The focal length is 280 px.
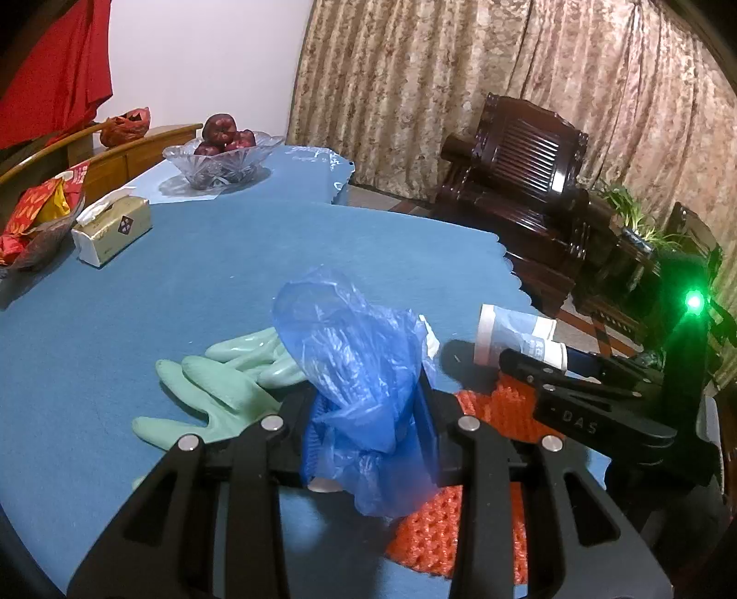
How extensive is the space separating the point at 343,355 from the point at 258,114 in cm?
232.1

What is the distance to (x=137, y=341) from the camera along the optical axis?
194 millimetres

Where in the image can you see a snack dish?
(37, 221)

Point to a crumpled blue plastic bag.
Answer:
(350,350)

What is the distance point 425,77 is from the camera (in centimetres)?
152.6

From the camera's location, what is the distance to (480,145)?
1.441 metres

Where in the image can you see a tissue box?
(113, 228)

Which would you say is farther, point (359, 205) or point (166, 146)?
point (359, 205)

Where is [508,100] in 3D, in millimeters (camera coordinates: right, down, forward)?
(863, -1262, 1281)

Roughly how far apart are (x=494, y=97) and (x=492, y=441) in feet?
6.355

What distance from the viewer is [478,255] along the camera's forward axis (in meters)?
0.401

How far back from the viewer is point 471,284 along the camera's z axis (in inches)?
13.69

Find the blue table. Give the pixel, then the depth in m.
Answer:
(231, 277), 0.282 m

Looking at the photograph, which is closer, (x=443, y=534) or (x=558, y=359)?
(x=443, y=534)

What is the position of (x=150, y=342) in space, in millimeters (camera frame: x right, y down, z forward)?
(-199, 37, 197)

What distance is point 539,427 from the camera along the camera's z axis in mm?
152

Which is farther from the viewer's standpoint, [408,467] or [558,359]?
[558,359]

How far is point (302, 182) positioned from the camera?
22.03 inches

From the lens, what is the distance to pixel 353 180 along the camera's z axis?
217.2cm

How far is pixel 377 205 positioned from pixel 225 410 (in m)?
1.869

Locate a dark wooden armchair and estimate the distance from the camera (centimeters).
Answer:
(521,184), 144.7 centimeters

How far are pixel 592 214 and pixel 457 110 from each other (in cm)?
121.5
